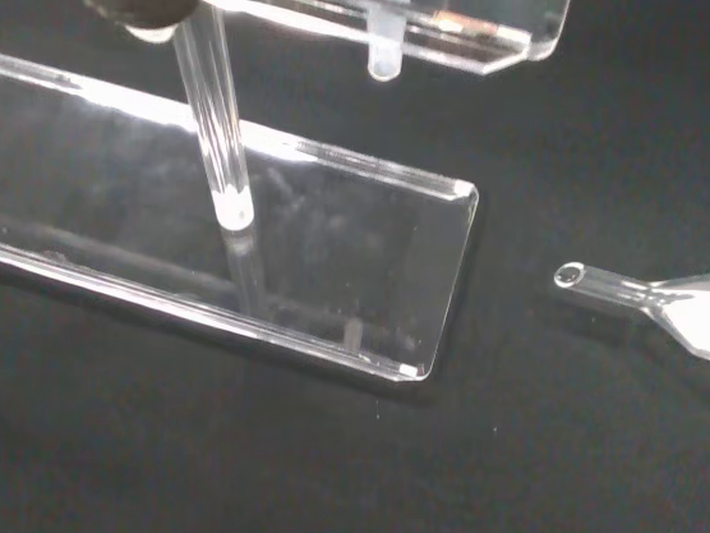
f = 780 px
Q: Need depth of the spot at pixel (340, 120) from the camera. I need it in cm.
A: 36.7
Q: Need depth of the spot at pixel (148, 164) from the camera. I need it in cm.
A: 35.0
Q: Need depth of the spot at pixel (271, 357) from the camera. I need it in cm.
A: 31.3
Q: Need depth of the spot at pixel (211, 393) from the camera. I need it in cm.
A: 30.6
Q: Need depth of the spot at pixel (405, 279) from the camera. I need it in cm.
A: 33.1
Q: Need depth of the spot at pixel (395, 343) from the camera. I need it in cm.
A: 31.8
